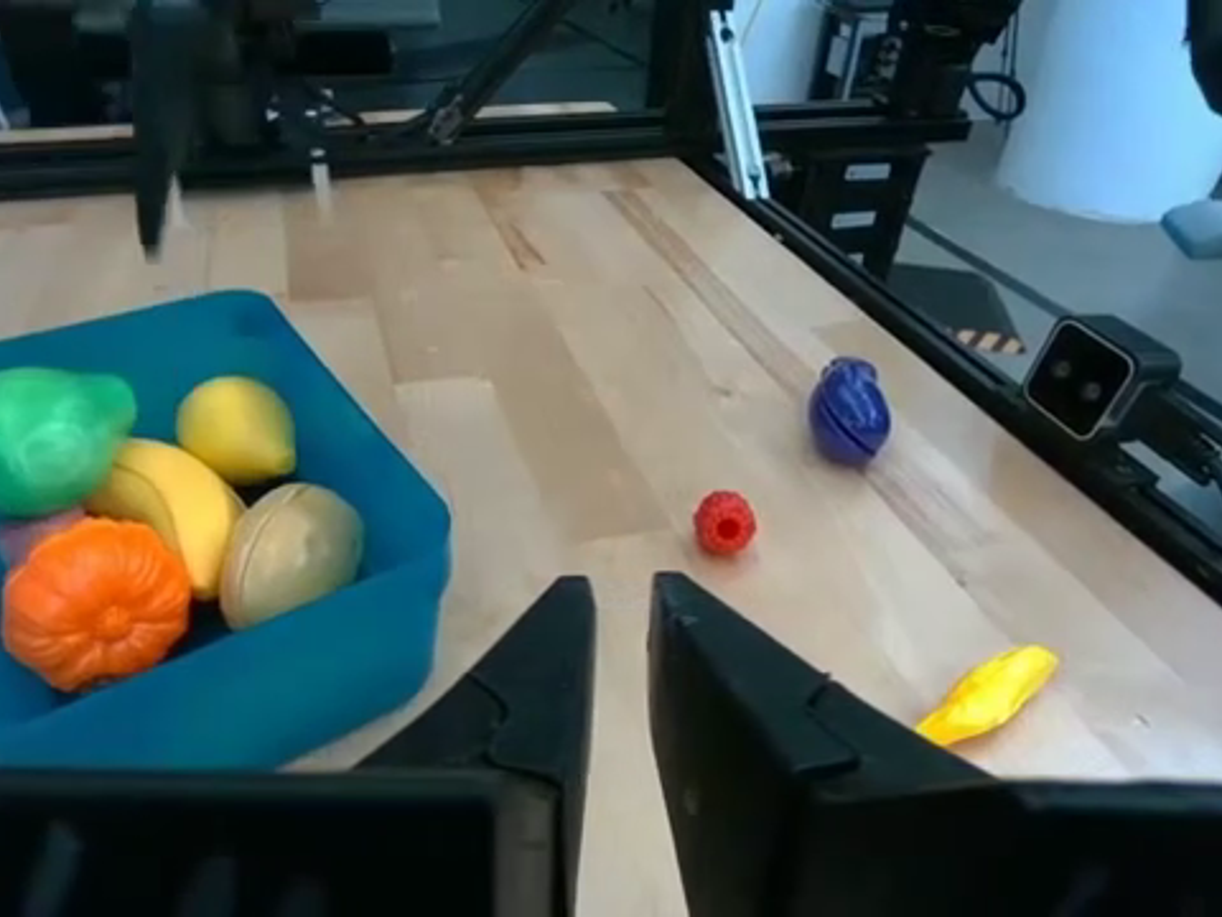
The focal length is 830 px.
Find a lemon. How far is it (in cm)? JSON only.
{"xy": [238, 431], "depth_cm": 30.4}
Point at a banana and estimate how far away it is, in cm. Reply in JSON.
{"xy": [164, 492], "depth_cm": 28.0}
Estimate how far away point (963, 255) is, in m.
2.85
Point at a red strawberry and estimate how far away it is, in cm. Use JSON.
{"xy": [724, 520], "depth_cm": 30.6}
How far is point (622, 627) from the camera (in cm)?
28.4
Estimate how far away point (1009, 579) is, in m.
0.31
